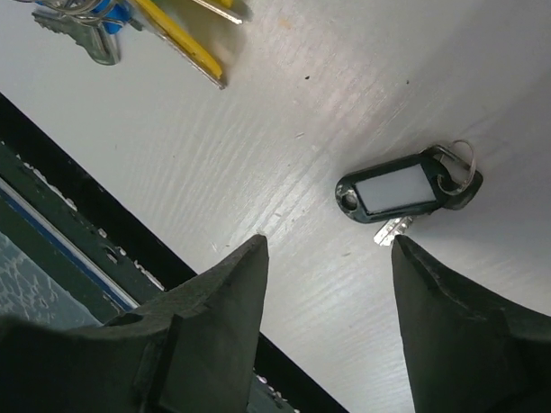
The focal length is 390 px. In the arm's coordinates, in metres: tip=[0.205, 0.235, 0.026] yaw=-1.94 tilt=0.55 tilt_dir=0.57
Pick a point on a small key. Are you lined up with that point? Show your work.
Small key: pixel (90, 35)
Going straight down, the gripper lands at: (346, 219)
Offset right in the image ≈ -0.125 m
Offset up in the image ≈ 0.063 m
Image right, in the arm's axes = (cos(yaw), sin(yaw)) = (cos(-1.94), sin(-1.94)) = (-0.361, -0.933)
Image up, in the arm's axes = (-sin(yaw), cos(yaw)) = (0.933, -0.361)
Move = offset right · image right + offset up · image up = -0.125 · (-0.361, -0.933) + 0.063 · (0.933, -0.361) = (0.104, 0.094) m
New position = tip + move = (0.205, 0.235) + (0.104, 0.094) = (0.309, 0.329) m
Length of the move = √(0.104² + 0.094²) = 0.140 m
Lined up (within 0.02 m)? 0.140 ≥ 0.02, so no
